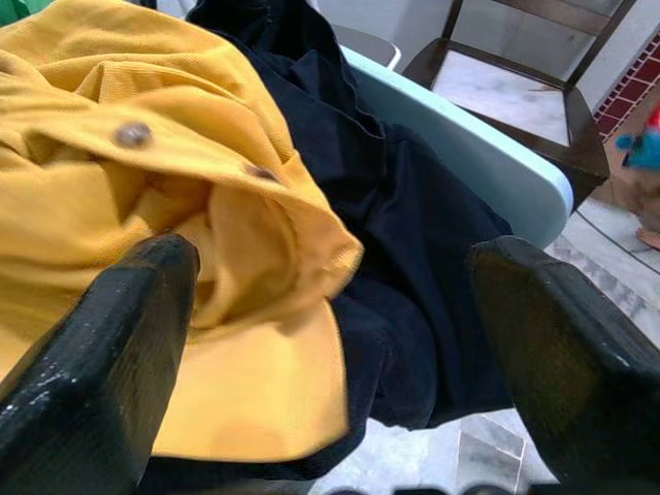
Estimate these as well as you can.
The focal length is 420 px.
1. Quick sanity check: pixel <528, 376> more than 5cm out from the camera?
yep
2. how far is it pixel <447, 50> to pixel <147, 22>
roughly 92.5cm
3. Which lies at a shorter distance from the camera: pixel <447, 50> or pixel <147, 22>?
Pixel <147, 22> is nearer the lens.
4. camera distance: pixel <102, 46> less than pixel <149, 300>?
nope
